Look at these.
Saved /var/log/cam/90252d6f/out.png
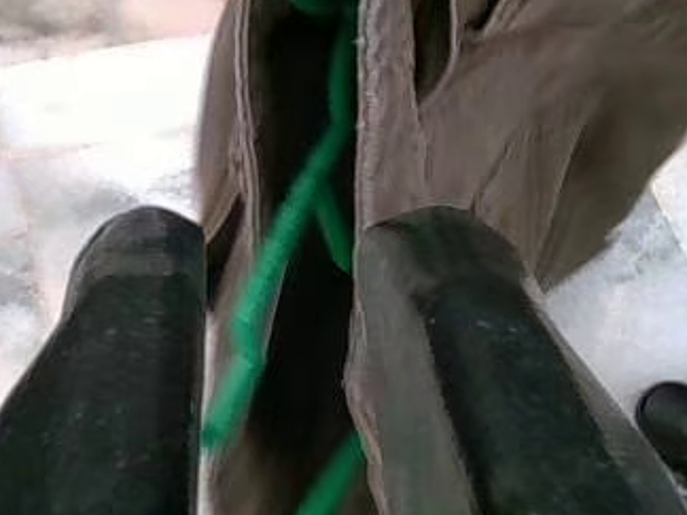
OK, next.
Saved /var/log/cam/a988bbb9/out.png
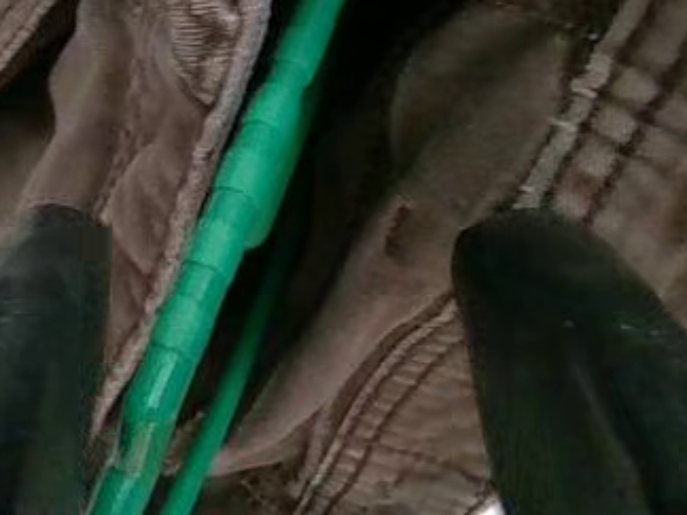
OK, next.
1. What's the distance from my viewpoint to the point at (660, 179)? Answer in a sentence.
The estimated depth of the point at (660, 179) from the camera is 3.7 inches.
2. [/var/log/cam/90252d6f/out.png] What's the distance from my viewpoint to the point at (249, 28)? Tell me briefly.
The point at (249, 28) sits 4.1 inches from the camera.
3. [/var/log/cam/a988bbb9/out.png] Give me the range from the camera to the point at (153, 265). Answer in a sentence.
The point at (153, 265) lies at roughly 3.9 inches from the camera.
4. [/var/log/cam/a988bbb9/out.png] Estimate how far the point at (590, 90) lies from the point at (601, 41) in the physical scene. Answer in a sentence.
Taking depth into account, the point at (601, 41) and the point at (590, 90) are 0.2 inches apart.
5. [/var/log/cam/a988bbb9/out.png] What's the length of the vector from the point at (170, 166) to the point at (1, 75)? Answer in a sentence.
The point at (170, 166) and the point at (1, 75) sit about 3.7 inches from each other.
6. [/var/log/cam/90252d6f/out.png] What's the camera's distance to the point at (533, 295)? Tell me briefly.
The scene depth at the point at (533, 295) is 3.1 inches.
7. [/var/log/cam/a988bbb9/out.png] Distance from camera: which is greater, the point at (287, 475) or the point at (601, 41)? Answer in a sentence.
Of the point at (287, 475) and the point at (601, 41), the one with the larger depth is the point at (287, 475).
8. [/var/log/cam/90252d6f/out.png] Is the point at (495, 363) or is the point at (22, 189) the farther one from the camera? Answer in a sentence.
Between the point at (22, 189) and the point at (495, 363), the one that lies farther from the camera is the point at (22, 189).
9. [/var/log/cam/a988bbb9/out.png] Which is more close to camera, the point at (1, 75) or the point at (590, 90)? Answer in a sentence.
In the comparison between the point at (1, 75) and the point at (590, 90), the closer to the camera is the point at (590, 90).
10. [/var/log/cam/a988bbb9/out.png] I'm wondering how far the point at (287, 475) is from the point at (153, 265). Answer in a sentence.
As the crow flies, the point at (153, 265) to the point at (287, 475) is 3.0 inches.
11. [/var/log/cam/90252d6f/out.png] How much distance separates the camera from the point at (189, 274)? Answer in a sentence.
From the lens, the point at (189, 274) is about 3.2 inches away.
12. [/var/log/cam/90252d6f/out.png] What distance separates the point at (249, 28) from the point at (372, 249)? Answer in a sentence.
The actual distance between the point at (249, 28) and the point at (372, 249) is close to 1.3 inches.
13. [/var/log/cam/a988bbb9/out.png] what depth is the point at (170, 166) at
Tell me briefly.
The depth of the point at (170, 166) is 3.7 inches.
